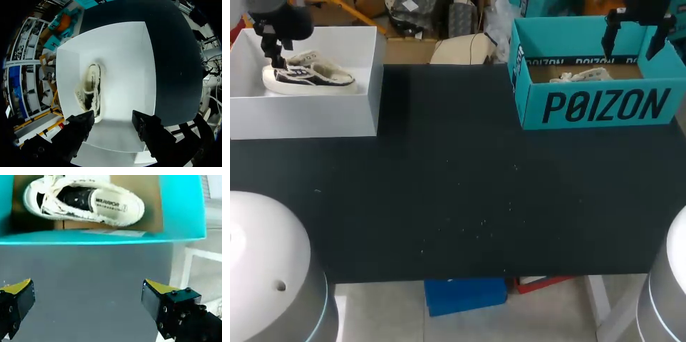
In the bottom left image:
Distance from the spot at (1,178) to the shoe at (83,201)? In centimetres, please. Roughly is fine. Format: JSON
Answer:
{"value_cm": 20}
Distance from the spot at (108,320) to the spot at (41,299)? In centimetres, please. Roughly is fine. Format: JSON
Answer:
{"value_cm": 19}
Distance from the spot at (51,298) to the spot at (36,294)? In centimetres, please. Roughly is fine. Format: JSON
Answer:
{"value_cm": 4}
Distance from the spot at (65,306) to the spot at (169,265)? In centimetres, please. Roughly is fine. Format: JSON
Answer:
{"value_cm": 30}
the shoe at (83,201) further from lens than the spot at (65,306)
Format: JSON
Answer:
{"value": false}
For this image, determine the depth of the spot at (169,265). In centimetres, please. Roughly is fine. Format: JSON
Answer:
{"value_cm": 39}
